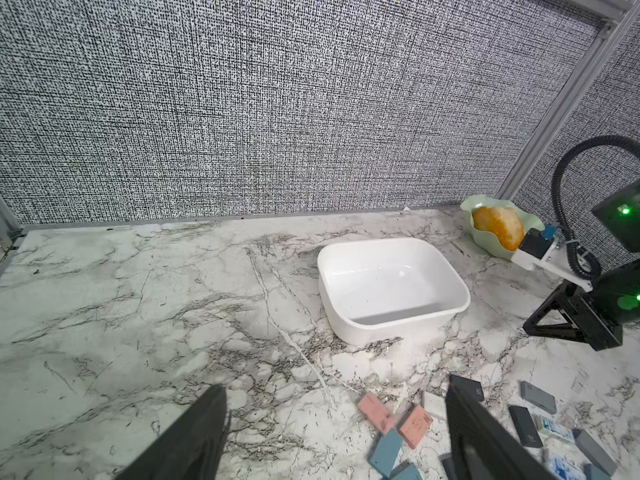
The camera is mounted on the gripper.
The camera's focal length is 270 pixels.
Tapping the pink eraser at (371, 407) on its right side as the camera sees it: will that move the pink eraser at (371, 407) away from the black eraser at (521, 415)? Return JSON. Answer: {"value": "yes"}
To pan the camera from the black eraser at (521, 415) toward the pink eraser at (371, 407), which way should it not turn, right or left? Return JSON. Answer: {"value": "right"}
